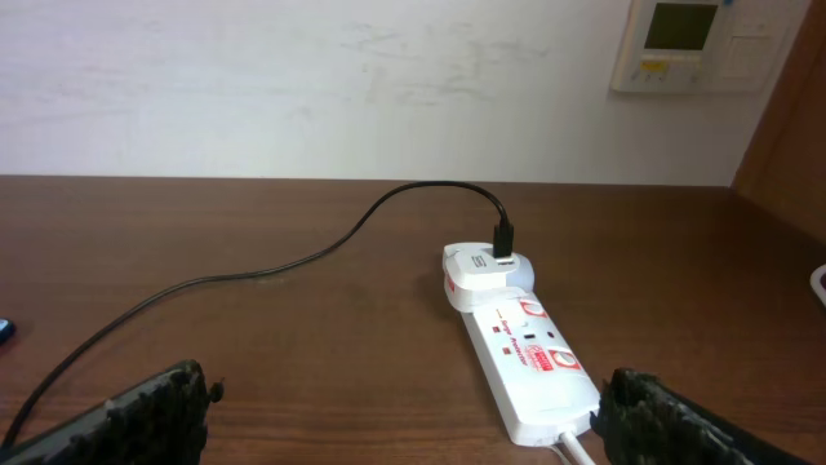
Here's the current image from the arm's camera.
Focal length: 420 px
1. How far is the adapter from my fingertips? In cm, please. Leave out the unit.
24.5
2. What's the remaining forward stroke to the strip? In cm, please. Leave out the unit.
15.6
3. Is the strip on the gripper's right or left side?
right
